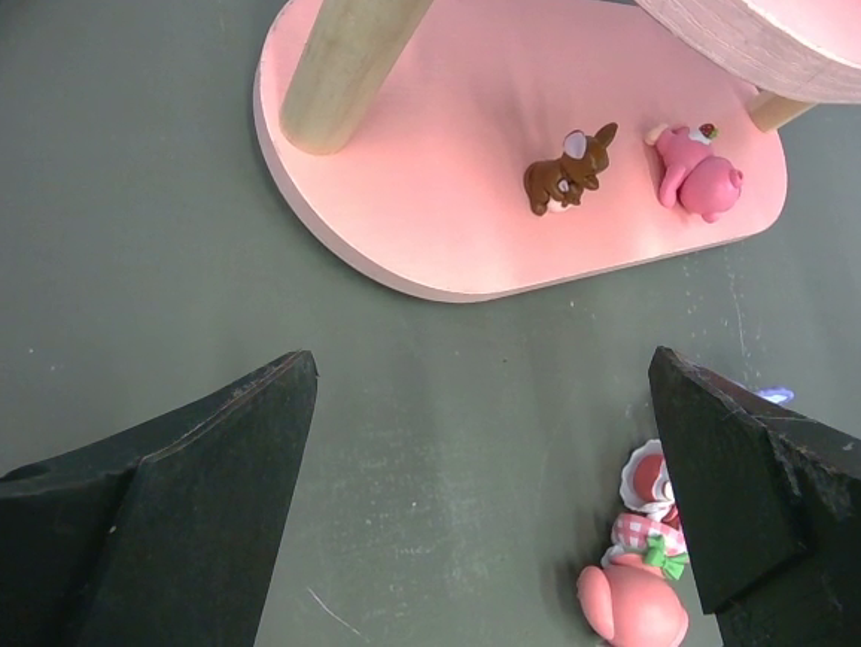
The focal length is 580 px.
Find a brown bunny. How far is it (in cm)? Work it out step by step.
Location: (560, 181)
Endpoints: (530, 203), (613, 138)
Size in pixels = √((613 - 530)² + (203 - 138)²) = 105 px
Actual size ≈ 5.0 cm
Depth = focal length × actual size / size in pixels = 580 × 5.0 / 105 = 27.6 cm
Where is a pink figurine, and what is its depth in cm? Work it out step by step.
Location: (702, 181)
Endpoints: (687, 127), (708, 220)
Size in pixels = √((708 - 687)² + (220 - 127)²) = 95 px
Actual size ≈ 5.7 cm
Depth = focal length × actual size / size in pixels = 580 × 5.7 / 95 = 34.8 cm
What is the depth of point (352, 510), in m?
0.234
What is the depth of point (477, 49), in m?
0.311
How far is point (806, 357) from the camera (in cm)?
43.1
